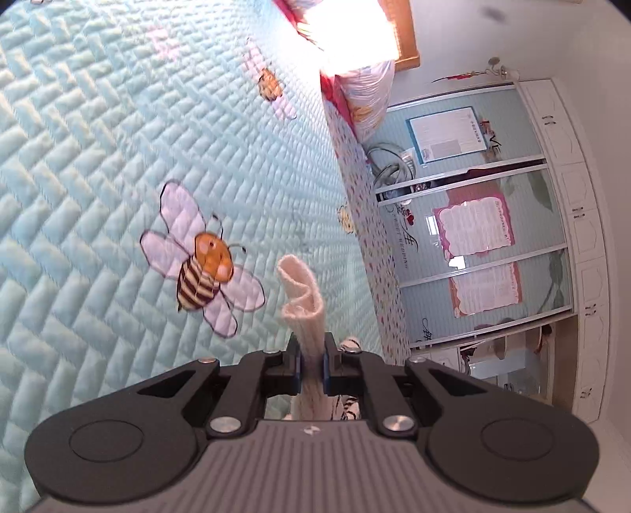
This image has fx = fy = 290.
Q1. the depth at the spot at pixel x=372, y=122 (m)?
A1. 1.345

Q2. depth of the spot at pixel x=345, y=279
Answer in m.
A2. 0.683

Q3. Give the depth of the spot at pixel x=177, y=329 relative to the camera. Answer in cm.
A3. 22.1

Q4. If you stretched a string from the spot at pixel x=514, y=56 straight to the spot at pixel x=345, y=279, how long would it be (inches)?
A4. 91.6

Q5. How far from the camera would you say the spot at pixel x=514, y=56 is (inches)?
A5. 55.0

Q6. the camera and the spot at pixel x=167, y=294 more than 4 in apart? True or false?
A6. True

